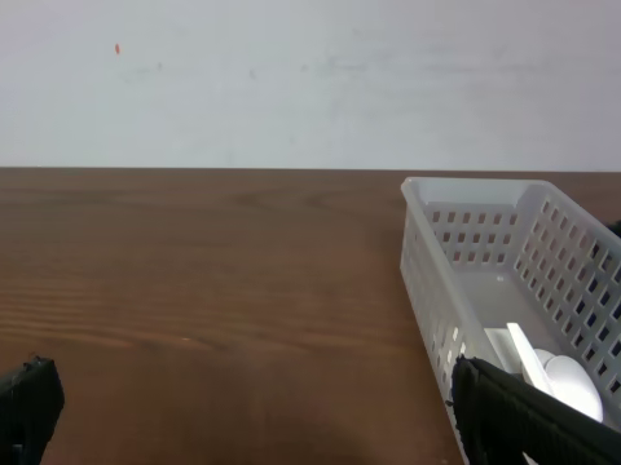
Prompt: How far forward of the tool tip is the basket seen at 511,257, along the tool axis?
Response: 26.6 cm

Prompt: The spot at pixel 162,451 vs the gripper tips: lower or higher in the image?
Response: lower

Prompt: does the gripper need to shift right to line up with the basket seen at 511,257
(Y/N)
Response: Y

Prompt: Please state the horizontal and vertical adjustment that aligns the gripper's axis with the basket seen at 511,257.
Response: 24.0 cm to the right, 11.8 cm down

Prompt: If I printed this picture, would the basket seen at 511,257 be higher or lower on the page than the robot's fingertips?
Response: higher

